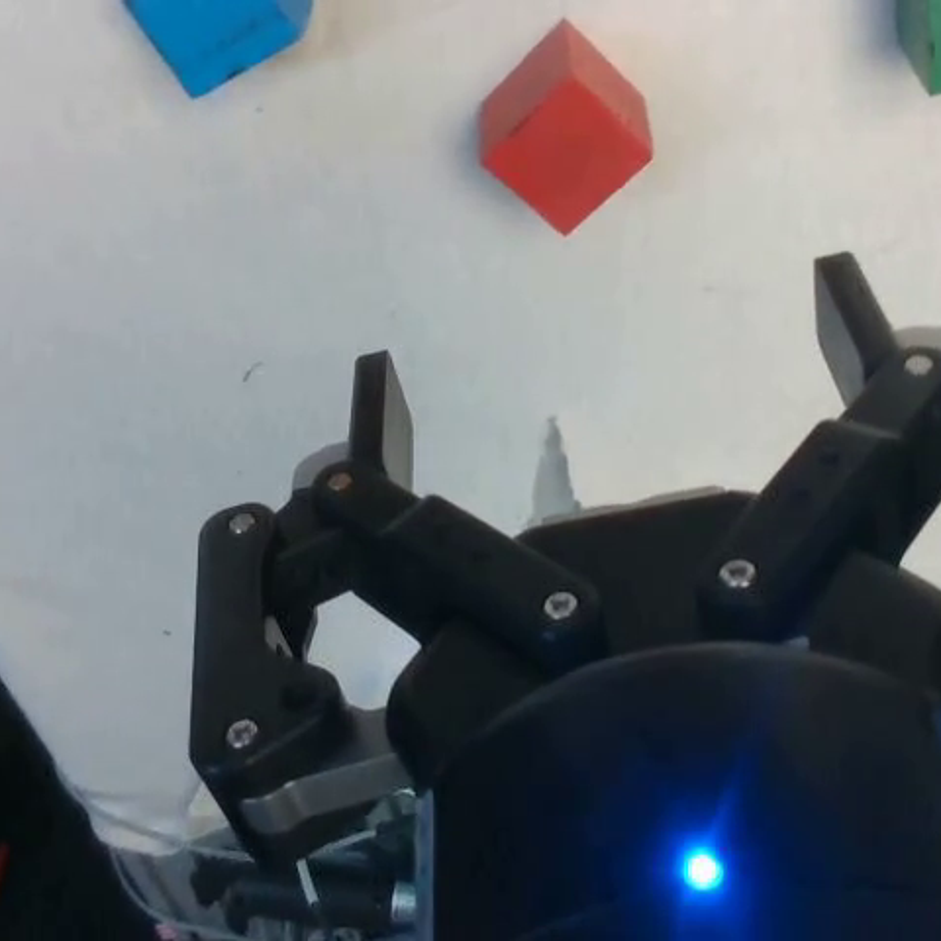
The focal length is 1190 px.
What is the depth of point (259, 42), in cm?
43.6
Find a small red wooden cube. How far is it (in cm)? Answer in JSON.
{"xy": [565, 128], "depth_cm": 45.2}
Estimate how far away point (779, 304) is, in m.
0.56
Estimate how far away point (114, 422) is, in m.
0.62
